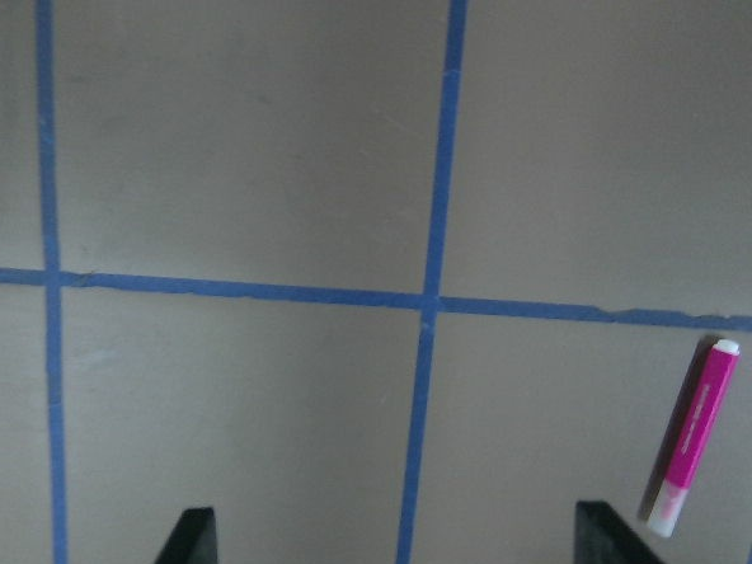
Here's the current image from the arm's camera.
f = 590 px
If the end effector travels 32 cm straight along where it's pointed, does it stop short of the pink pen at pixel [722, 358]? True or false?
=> false
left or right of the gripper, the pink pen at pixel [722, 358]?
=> right
